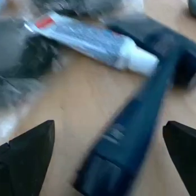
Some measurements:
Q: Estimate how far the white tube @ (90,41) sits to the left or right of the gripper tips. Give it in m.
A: Left by 0.011m.
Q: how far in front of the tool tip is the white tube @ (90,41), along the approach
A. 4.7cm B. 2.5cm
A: A
